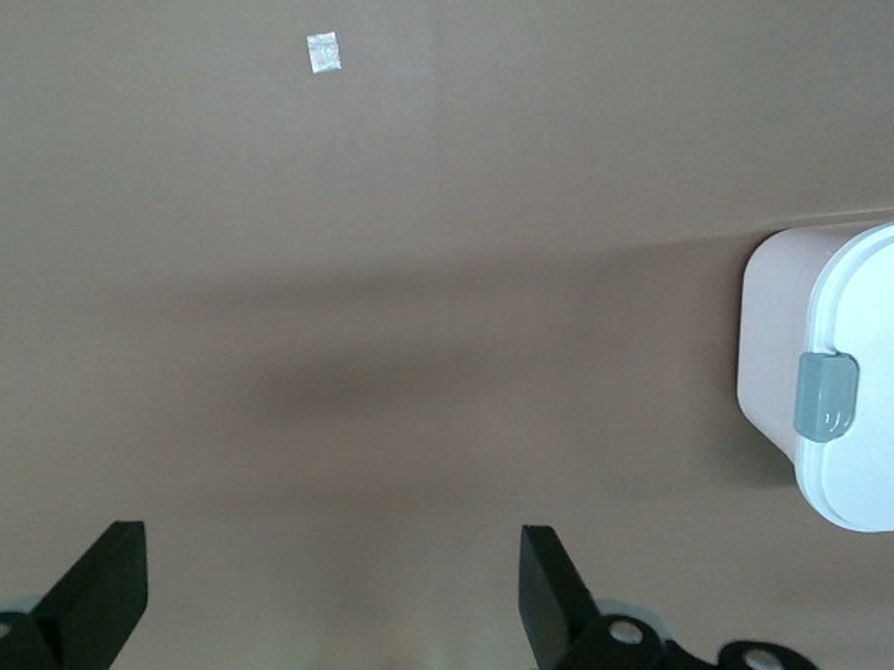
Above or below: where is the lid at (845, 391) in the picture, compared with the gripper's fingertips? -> above
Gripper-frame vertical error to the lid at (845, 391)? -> 2.7cm down
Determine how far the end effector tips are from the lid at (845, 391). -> 44.0cm
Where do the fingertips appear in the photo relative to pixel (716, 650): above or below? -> above
